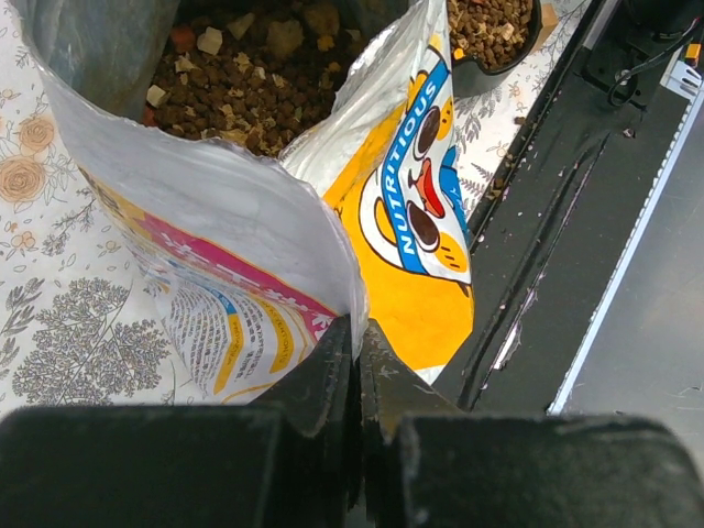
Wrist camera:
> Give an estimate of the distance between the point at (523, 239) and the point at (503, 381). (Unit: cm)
12.5 cm
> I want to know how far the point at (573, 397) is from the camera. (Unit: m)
0.390 m
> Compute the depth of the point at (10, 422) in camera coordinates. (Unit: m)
0.034 m
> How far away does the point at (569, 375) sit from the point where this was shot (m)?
0.393 m
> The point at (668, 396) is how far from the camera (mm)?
396 mm
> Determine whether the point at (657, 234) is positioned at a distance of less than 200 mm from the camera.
no
